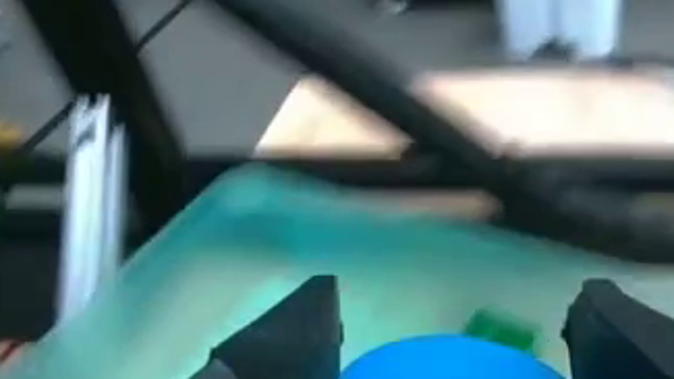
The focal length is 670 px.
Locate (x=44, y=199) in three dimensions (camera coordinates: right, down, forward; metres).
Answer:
(-0.196, 0.007, 0.471)

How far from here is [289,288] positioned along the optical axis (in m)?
0.364

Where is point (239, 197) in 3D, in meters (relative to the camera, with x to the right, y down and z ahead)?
(-0.049, 0.004, 0.348)

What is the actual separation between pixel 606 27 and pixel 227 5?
5.713 feet

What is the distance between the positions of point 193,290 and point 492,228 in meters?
0.156

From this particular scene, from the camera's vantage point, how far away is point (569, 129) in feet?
1.377

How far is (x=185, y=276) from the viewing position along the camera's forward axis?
1.122 ft

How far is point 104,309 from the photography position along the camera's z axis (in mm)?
305

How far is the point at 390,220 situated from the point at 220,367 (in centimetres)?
23.0

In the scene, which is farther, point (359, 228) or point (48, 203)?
point (48, 203)

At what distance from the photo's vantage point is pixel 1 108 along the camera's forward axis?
2.468m

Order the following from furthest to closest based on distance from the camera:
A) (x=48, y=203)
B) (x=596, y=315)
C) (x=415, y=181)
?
(x=48, y=203) > (x=415, y=181) > (x=596, y=315)

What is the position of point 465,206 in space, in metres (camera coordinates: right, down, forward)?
(0.072, 0.009, 0.370)

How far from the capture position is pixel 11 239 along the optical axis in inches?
18.17

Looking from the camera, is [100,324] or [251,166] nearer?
[100,324]

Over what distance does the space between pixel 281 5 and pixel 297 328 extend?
0.223m

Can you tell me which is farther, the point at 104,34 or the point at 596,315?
the point at 104,34

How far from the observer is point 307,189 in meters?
0.326

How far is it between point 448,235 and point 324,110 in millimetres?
235

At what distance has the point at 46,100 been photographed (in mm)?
2434

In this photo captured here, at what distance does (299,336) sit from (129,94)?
0.291 metres

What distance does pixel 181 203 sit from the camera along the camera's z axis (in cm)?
37.9

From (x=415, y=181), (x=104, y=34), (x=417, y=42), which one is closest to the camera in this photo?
(x=104, y=34)
